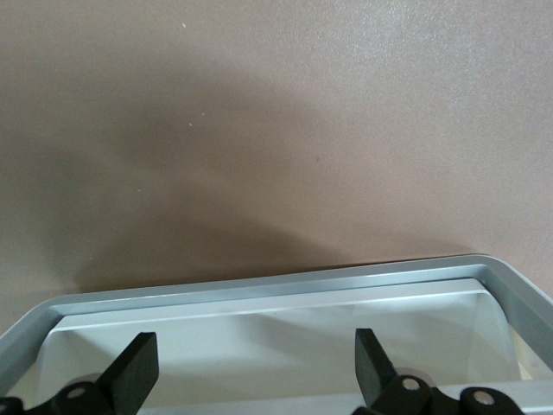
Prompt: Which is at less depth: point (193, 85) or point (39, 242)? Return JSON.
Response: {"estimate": "point (193, 85)"}

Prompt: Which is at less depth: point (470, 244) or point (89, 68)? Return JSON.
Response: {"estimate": "point (89, 68)"}

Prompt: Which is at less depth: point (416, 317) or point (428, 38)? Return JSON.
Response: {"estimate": "point (428, 38)"}

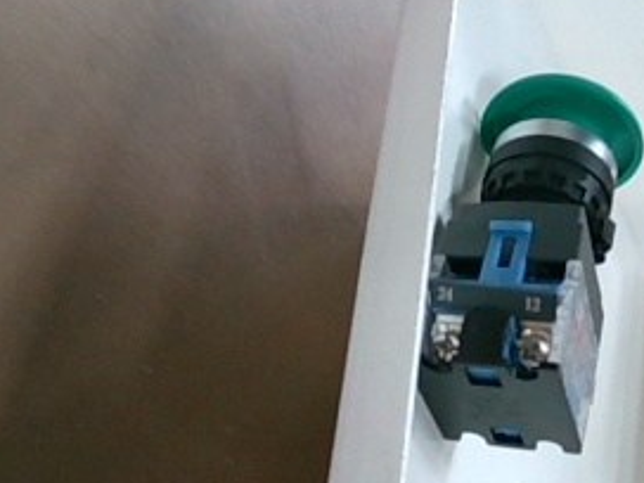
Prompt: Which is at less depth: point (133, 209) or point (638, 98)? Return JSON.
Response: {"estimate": "point (133, 209)"}

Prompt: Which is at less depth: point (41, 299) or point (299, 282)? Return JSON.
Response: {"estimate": "point (41, 299)"}

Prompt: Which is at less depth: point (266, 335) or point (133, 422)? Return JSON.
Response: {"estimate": "point (133, 422)"}

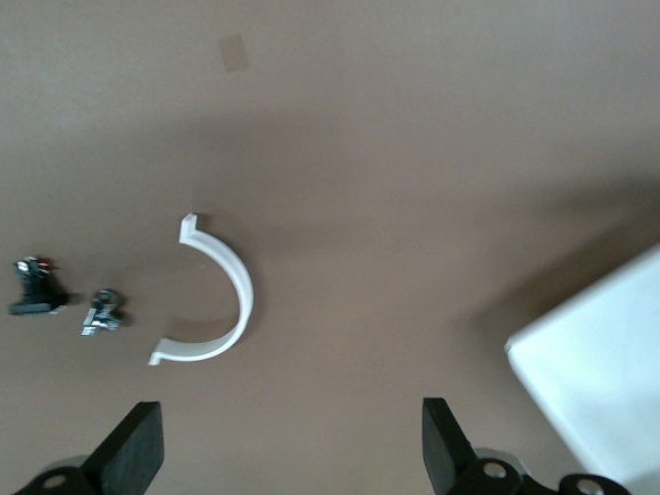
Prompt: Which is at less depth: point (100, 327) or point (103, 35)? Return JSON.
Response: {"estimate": "point (103, 35)"}

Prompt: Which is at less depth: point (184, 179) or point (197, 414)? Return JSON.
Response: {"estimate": "point (184, 179)"}

